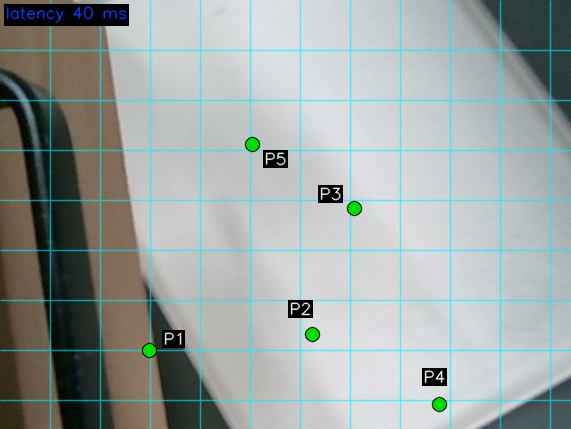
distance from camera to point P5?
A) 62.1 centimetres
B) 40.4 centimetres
B) 40.4 centimetres
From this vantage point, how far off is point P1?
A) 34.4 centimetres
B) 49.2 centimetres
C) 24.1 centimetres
C) 24.1 centimetres
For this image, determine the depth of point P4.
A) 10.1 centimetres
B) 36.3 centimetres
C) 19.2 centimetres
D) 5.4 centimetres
B) 36.3 centimetres
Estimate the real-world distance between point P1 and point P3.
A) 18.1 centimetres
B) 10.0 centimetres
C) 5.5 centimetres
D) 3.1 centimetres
A) 18.1 centimetres
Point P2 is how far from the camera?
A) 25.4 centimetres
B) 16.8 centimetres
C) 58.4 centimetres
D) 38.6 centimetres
D) 38.6 centimetres
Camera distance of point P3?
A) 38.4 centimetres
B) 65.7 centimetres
A) 38.4 centimetres
